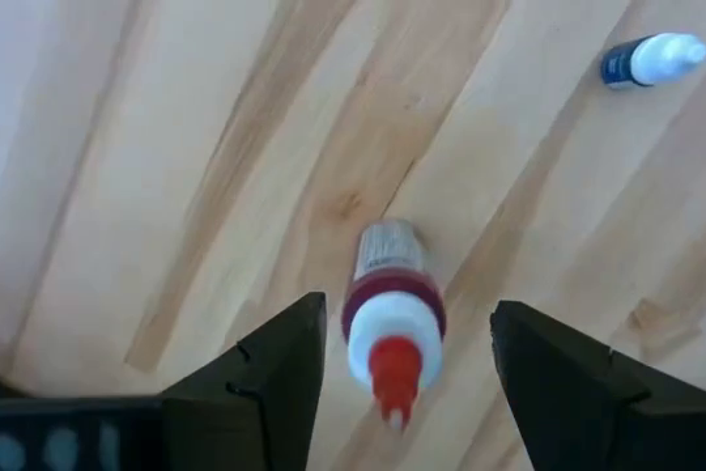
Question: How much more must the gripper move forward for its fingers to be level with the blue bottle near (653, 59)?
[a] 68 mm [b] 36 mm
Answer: [a]

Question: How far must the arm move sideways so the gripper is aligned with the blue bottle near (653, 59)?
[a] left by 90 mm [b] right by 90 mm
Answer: [b]

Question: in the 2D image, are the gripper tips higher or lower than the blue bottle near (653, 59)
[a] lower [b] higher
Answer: [a]

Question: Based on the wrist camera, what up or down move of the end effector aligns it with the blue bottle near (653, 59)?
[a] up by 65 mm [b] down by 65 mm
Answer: [a]

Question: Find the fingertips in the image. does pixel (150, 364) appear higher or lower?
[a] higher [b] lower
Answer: [b]

